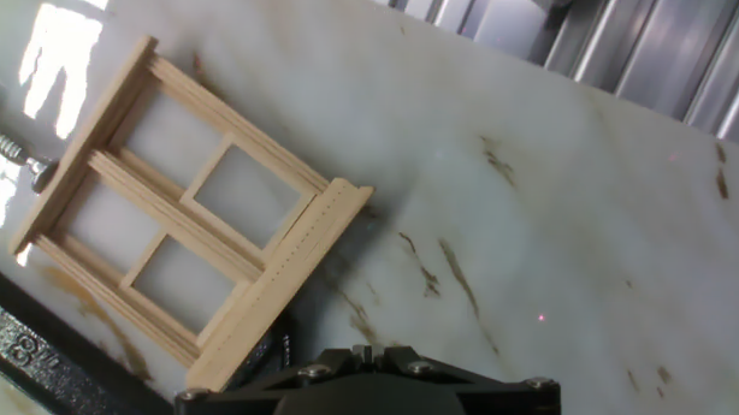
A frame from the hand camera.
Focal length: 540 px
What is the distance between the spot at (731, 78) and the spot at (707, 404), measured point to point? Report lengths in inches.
Approximately 6.9 inches.
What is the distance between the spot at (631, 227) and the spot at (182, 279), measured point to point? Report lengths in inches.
Approximately 10.0 inches.
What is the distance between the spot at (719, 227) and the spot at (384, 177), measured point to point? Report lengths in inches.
Approximately 7.1 inches.
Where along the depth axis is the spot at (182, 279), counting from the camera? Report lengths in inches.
Depth: 12.6 inches.
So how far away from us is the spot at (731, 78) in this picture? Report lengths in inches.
Approximately 11.0 inches.
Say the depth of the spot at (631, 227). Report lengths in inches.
It's about 11.5 inches away.
